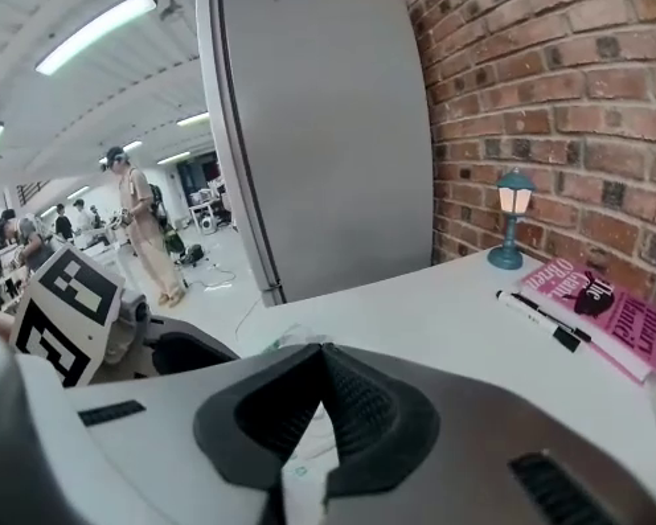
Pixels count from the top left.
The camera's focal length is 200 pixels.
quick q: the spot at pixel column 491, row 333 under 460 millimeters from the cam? yes
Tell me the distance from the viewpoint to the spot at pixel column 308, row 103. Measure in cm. 36.5 centimeters
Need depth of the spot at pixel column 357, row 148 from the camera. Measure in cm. 43.1 centimeters
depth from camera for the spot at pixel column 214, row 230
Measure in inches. 155.8 inches
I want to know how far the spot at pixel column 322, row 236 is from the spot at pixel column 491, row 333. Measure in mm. 402 millimeters
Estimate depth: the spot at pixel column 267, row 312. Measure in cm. 34.3 centimeters
